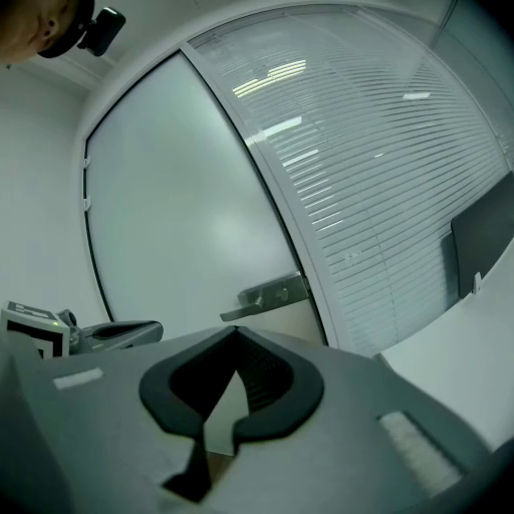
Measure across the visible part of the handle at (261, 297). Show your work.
Physical size ≈ 6.9 cm
Edges: (258, 285), (266, 311)
Size in the image = √((266 - 258)² + (311 - 285)²) = 27 px
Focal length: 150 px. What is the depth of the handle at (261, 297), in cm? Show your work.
Depth = focal length × physical size / size in the image = 150 × 6.9 / 27 = 38.3 cm
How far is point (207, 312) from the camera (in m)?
0.43
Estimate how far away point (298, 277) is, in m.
0.34
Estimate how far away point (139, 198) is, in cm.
48.7
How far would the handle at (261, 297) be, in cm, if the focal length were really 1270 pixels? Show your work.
Depth = focal length × physical size / size in the image = 1270 × 6.9 / 27 = 324.6 cm
